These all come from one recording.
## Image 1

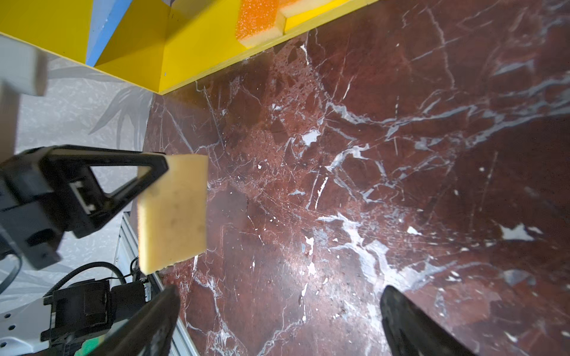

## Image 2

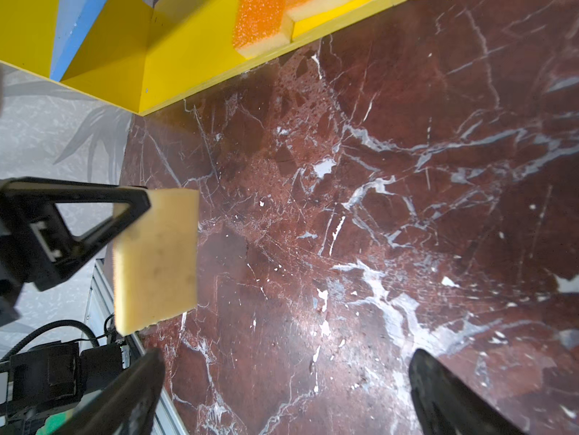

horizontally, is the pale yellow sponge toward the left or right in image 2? Left.
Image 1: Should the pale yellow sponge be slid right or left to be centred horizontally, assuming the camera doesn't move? Right.
